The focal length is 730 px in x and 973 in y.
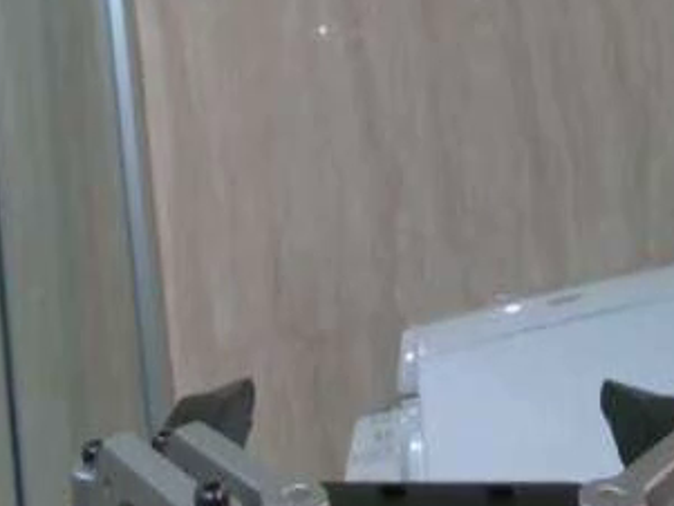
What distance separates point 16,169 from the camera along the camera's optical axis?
47.31 inches

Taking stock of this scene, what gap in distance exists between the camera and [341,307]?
115.3cm

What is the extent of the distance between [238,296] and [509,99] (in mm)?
489

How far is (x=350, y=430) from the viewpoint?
1149 mm

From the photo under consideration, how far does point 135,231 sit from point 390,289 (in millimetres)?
406

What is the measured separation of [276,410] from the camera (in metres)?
1.161

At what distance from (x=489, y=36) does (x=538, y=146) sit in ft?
0.505

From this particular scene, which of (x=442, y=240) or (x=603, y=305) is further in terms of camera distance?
(x=442, y=240)

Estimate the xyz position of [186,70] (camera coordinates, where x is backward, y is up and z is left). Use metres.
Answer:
(-1.181, 0.224, 0.240)

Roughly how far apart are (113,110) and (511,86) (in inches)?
25.01

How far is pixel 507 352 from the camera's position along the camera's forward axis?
2.653 ft

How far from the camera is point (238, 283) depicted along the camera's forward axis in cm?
117.0

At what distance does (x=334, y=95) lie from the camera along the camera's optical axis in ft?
3.799

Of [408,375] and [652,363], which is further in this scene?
[408,375]

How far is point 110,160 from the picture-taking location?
118.0cm

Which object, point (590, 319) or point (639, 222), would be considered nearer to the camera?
point (590, 319)

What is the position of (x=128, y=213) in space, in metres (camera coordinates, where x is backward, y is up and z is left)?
(-1.169, 0.049, 0.323)

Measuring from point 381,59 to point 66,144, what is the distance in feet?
1.704

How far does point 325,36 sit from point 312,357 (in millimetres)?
383

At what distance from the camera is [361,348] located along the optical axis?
45.24 inches

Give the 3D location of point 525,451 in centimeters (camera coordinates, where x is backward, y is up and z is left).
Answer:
(-67.3, -13.6, -17.5)
